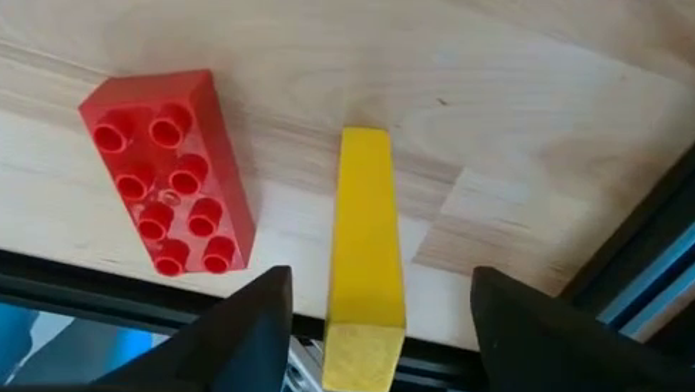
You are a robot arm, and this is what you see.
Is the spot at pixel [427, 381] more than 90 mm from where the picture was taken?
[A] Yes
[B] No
[A] Yes
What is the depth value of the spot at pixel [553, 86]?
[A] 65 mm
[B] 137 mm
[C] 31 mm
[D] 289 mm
[B] 137 mm
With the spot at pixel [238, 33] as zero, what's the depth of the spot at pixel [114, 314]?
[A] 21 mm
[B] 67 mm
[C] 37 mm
[B] 67 mm
